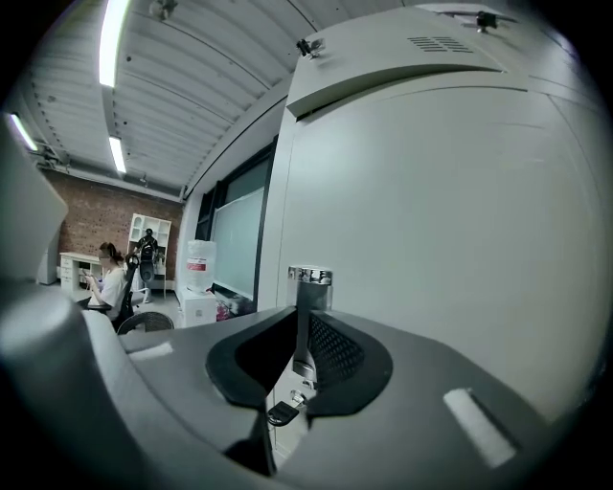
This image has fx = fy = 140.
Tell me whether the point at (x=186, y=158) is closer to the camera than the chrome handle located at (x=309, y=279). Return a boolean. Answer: False
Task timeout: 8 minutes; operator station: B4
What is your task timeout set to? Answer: Your task timeout is set to 8 minutes.
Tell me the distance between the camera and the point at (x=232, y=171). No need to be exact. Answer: 214 cm
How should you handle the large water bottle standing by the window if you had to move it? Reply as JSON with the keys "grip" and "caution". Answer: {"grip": "hold it firmly and keep it upright", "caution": "it may be heavy if it has water in it, so move it slowly"}
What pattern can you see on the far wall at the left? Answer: Reddish-brown brickwork
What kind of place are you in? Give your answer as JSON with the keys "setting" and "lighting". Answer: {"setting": "indoor office or workshop space", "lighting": "long ceiling lights"}
